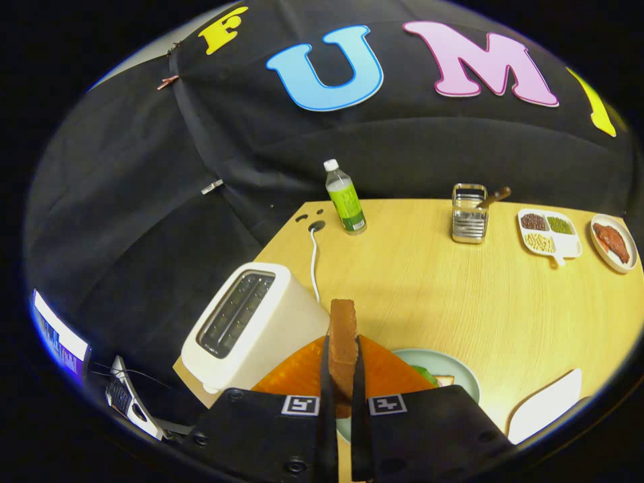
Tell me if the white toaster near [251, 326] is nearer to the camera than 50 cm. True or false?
true
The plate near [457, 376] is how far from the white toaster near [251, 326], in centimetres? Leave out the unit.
26.9
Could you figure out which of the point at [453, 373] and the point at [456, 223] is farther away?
point at [456, 223]
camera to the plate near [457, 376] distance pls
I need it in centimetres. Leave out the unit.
19.3
